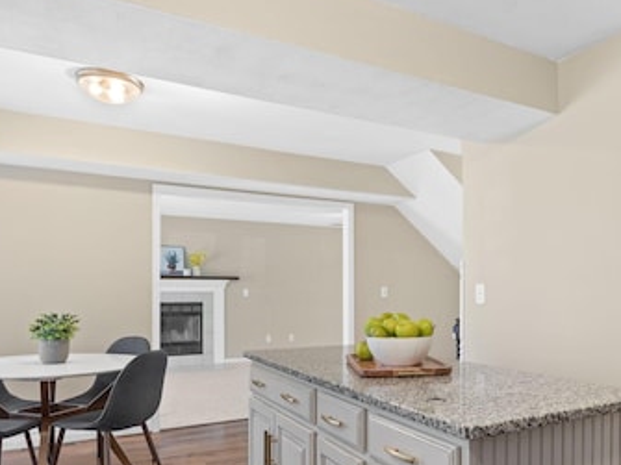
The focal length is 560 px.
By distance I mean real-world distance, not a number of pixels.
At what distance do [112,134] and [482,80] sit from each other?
120 inches

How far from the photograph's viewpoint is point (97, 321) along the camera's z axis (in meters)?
4.84

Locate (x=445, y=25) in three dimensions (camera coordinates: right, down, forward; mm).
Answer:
(607, -905, 2505)

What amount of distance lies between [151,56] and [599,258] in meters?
2.08

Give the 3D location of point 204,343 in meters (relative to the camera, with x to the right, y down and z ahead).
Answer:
(-1.63, 1.80, 9.18)

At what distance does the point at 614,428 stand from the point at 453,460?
50cm

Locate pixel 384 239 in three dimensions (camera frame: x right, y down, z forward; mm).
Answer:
(865, 94, 6343)

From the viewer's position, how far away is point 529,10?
2339 mm

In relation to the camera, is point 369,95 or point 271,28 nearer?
point 271,28

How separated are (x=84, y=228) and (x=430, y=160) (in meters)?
2.95

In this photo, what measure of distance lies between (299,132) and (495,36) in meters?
2.21

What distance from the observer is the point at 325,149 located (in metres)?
5.09

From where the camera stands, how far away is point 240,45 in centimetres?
223

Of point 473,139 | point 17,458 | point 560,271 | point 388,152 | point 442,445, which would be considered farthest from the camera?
point 388,152

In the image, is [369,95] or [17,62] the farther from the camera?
[17,62]

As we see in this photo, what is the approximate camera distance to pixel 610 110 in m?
2.44

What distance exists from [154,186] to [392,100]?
295cm

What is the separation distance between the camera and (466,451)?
1.18 metres

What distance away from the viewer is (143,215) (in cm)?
508

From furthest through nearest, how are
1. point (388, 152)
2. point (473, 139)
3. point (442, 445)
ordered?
point (388, 152)
point (473, 139)
point (442, 445)

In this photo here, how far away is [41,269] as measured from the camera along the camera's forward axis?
15.5ft

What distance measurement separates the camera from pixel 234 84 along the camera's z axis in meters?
2.62

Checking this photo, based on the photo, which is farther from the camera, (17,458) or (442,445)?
(17,458)
